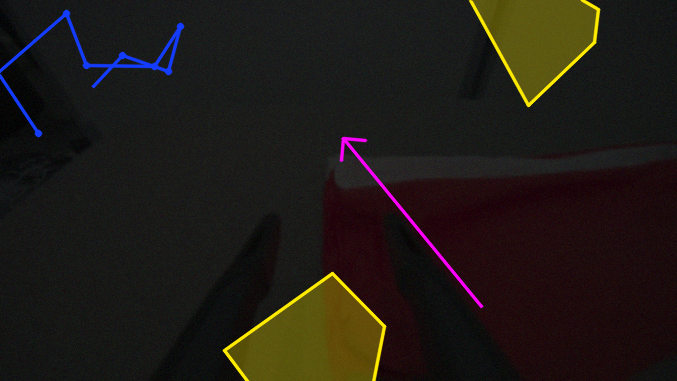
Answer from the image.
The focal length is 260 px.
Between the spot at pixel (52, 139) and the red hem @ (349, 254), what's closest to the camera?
The red hem @ (349, 254)
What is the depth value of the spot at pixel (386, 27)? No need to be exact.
~53 centimetres
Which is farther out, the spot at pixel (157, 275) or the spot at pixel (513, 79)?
The spot at pixel (513, 79)
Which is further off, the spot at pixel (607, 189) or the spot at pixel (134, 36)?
The spot at pixel (134, 36)
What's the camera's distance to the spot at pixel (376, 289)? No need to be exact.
~14 centimetres
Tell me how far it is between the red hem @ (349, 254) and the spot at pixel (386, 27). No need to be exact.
~55 centimetres
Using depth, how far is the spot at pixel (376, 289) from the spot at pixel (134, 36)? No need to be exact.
~73 centimetres
